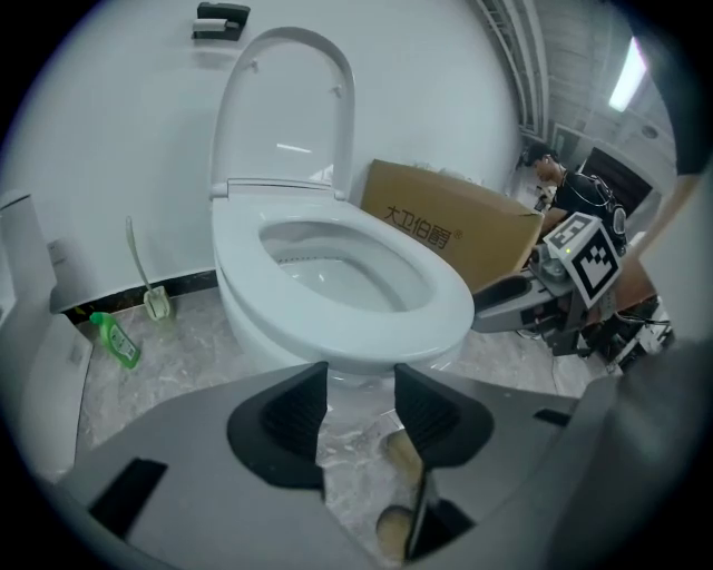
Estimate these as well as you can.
Where along the depth axis is the surface at (301,397), counting from the camera?
Options: 109 mm | 24 mm | 66 mm | 40 mm

66 mm

Are the camera and the surface at (445,353) separated by more than 200 mm?
Options: No | Yes

No

Say whether the surface at (252,265) sits closer to the lens than the surface at (318,161) does.
Options: No | Yes

Yes

For my depth test, please say which of the surface at (246,335) and the surface at (318,380) is the farther object.
Options: the surface at (246,335) | the surface at (318,380)

the surface at (246,335)

What distance separates the surface at (432,362) from the camera?
Options: 53 mm | 114 mm | 77 mm

114 mm

Tell me the distance between the surface at (301,397) and the surface at (445,353).
Options: 176 mm | 63 mm | 106 mm | 38 mm

106 mm

Let me check the distance from the surface at (246,335) to the surface at (432,362).
Options: 75 mm | 141 mm

141 mm

